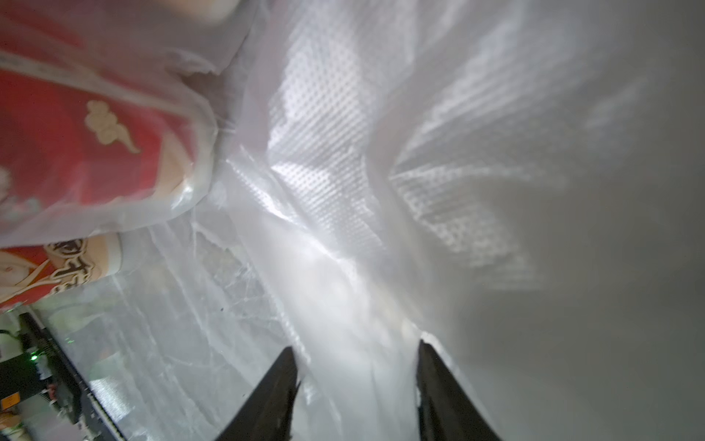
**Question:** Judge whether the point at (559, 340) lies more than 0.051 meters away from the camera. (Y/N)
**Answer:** Y

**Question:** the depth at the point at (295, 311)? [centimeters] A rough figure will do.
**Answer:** About 15 centimeters from the camera.

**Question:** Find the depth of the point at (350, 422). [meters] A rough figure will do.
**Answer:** The point at (350, 422) sits about 0.14 meters away.

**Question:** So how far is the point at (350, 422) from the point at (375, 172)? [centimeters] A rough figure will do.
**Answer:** 13 centimeters or so.

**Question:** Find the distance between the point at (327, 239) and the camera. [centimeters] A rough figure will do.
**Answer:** Close to 13 centimeters.

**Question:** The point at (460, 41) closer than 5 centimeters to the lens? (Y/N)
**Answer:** N

